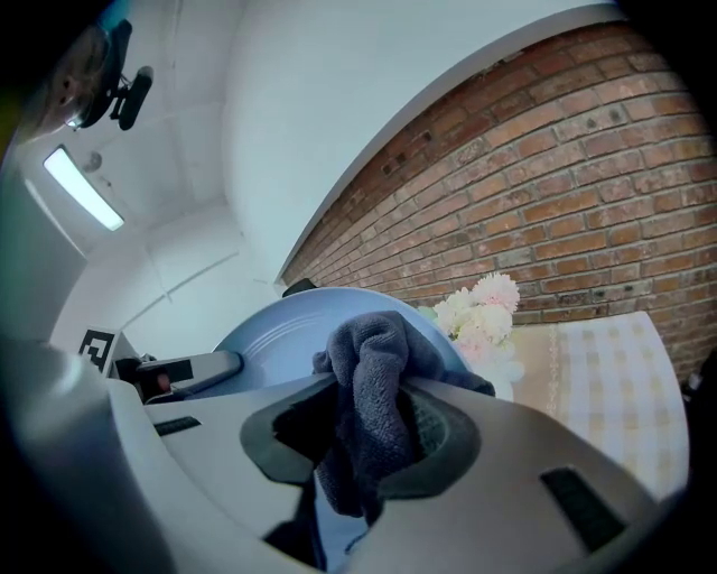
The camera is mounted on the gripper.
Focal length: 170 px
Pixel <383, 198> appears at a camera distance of 0.667 m.
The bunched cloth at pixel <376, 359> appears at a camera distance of 0.067 m.
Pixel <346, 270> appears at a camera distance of 1.159 m.
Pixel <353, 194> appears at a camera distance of 0.766 m.
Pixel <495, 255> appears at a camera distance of 0.468 m.
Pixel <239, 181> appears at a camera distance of 1.477 m.
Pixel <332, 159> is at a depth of 0.562 m.
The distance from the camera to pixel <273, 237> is 1.456 m.
